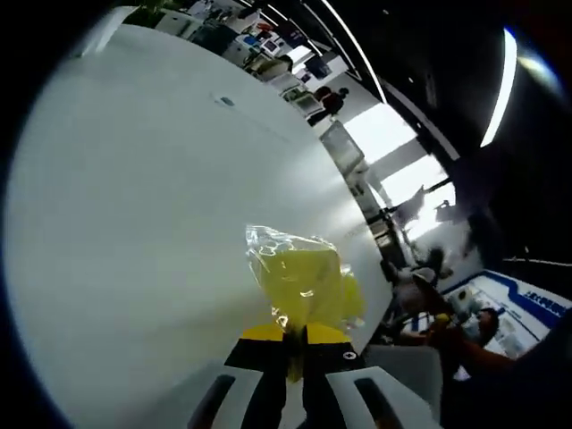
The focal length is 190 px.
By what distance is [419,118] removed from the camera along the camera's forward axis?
97.56 inches

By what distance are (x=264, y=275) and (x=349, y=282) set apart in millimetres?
219

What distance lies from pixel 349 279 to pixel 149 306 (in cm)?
27.8

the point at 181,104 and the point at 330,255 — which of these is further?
the point at 181,104

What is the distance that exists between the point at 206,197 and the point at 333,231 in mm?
308

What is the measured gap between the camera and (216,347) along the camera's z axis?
0.13 m

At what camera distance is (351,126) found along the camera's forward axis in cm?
389.1

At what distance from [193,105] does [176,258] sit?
0.26 meters

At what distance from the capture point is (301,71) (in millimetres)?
2422

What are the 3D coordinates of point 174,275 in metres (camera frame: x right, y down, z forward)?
(-0.098, 0.037, 0.128)

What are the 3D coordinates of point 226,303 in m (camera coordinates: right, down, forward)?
(-0.063, 0.067, 0.156)

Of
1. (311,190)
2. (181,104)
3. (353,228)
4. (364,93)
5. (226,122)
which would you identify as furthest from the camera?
(364,93)

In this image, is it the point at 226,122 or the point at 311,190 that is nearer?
the point at 226,122

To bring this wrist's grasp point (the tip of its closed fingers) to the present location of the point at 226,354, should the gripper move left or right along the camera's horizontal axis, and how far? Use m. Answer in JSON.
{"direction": "left", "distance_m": 0.056}

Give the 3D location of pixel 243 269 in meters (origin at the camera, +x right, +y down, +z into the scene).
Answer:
(-0.054, 0.041, 0.191)

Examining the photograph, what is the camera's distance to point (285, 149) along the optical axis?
1.414 ft

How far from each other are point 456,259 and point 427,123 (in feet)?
8.11

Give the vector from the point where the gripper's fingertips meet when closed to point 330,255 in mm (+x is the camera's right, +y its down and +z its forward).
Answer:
(26, -34, 0)

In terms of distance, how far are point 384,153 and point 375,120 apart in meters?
0.91

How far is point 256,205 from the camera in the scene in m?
0.25

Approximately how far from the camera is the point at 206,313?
136 millimetres

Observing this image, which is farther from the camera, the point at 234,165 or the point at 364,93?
the point at 364,93

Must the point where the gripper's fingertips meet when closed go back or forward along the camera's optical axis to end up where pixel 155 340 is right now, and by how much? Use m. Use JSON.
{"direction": "back", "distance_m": 0.034}

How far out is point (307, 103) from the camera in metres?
2.17

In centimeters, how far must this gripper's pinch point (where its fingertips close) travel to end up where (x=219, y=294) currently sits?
7.3

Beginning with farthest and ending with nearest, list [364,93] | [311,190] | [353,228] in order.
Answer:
[364,93] > [353,228] > [311,190]

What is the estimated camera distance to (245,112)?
36.0 centimetres
